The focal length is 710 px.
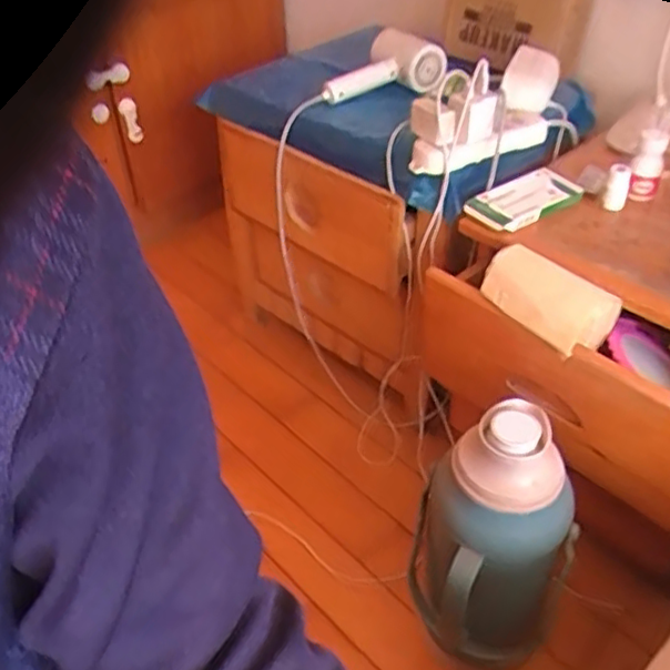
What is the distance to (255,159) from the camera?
1.107 metres

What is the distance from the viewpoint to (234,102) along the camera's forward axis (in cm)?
112.0

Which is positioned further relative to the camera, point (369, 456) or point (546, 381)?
point (369, 456)

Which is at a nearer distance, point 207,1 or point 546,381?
point 546,381

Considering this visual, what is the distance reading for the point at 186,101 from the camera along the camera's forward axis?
1.398 metres

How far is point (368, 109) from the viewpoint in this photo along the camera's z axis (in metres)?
1.023

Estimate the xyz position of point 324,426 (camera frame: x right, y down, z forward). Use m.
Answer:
(-0.019, 0.165, 1.275)

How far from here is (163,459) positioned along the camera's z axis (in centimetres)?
28.2

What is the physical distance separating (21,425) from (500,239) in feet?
2.331

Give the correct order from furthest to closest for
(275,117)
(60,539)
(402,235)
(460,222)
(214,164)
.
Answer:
(214,164) > (275,117) > (402,235) > (460,222) > (60,539)

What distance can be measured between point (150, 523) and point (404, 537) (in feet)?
2.677

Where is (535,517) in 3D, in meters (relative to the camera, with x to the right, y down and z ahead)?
(0.197, 0.180, 0.696)

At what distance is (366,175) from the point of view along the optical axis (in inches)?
37.80

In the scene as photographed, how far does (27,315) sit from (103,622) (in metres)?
0.145

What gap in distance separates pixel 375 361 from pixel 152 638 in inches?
35.02

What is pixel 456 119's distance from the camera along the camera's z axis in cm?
86.0

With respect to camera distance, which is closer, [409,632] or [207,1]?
[409,632]

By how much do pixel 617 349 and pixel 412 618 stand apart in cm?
45.7

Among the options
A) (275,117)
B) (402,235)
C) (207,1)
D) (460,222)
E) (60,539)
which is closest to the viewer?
(60,539)

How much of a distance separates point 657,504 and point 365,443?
541 millimetres

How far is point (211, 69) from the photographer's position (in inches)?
56.31

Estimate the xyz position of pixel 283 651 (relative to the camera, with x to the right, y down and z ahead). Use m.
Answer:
(-0.026, 0.161, 0.359)

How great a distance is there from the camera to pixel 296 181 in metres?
1.061
